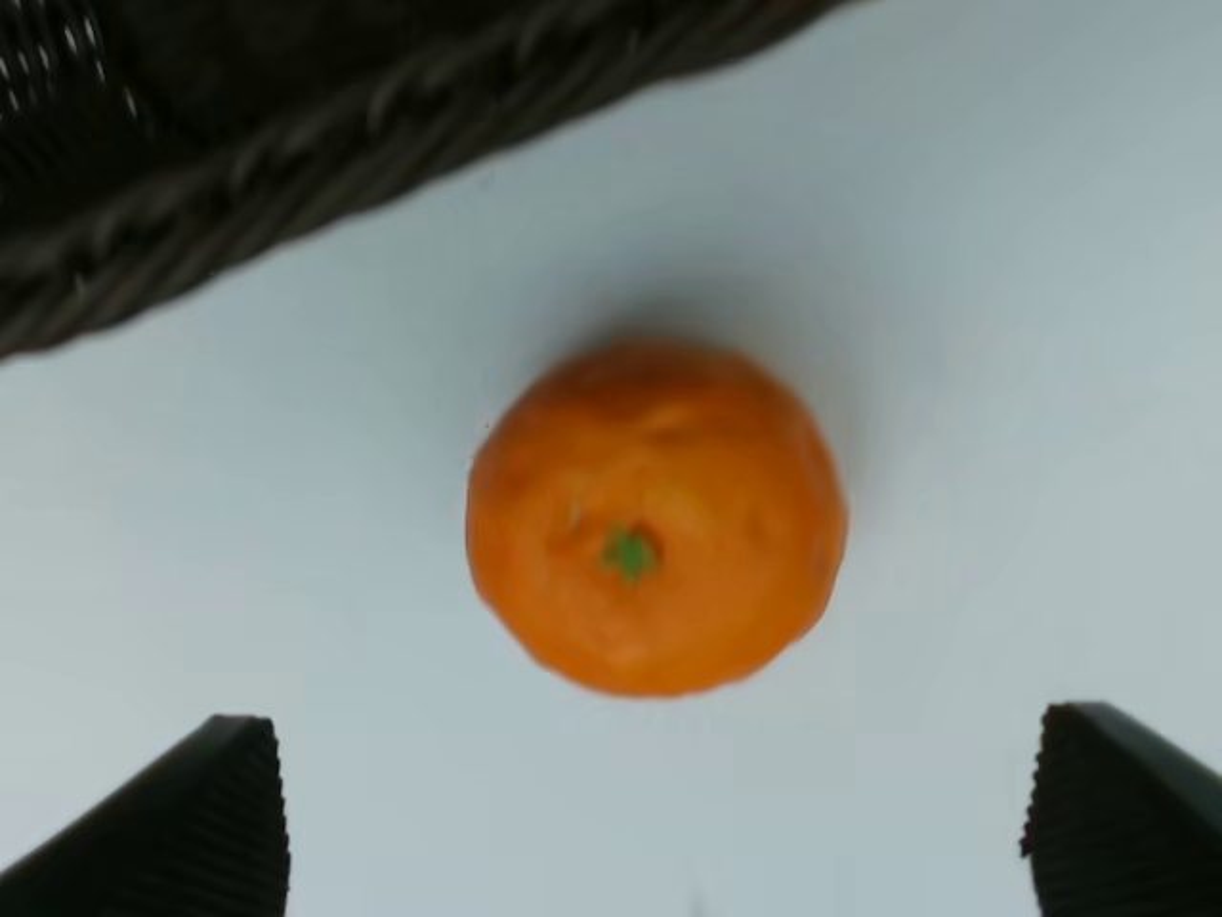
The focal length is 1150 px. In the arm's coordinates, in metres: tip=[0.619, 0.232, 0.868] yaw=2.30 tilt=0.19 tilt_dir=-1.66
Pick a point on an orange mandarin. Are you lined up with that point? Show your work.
Orange mandarin: at (653, 516)
Spot straight below the gripper: (697, 519)
Offset right in the picture ≈ -0.008 m
Offset up in the picture ≈ 0.000 m
Picture right, in the arm's axes = (cos(yaw), sin(yaw)) = (cos(2.30), sin(2.30)) = (-0.666, 0.746)
Picture up, in the arm's axes = (-sin(yaw), cos(yaw)) = (-0.746, -0.666)
Move = offset right · picture right + offset up · picture up = -0.008 · (-0.666, 0.746) + 0.000 · (-0.746, -0.666) = (0.005, -0.006) m
Goal = tip + move = (0.619, 0.232) + (0.005, -0.006) = (0.624, 0.226) m
Distance to move = √(0.005² + (-0.006)²) = 0.008 m
Lined up (within 0.02 m)? 0.008 < 0.02, so yes
